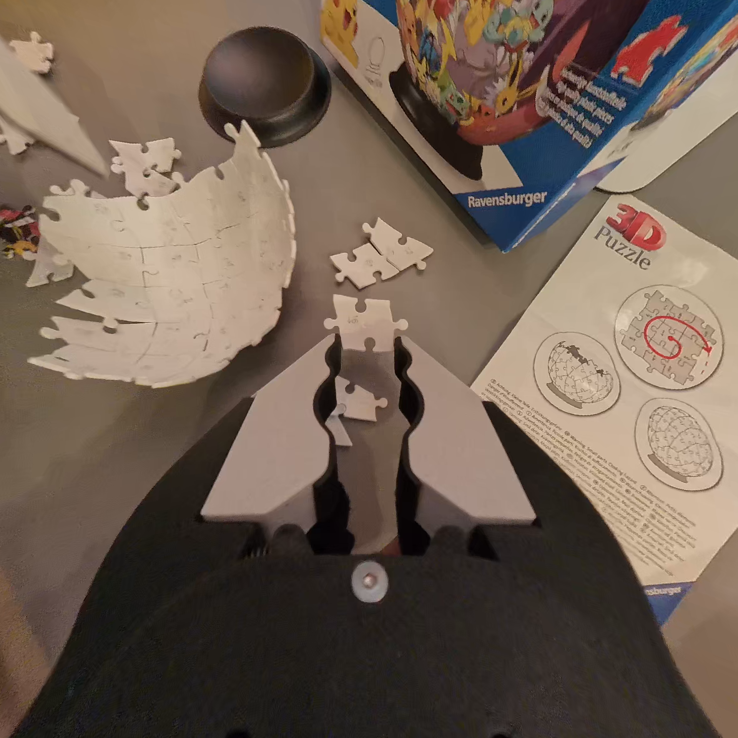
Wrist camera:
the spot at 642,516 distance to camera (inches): 6.6
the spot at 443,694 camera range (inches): 1.5
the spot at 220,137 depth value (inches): 8.3
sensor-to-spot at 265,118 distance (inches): 7.9
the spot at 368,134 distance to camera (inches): 8.3
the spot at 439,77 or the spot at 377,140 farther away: spot at 377,140
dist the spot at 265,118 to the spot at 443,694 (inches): 10.6
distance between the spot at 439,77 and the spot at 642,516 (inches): 10.0
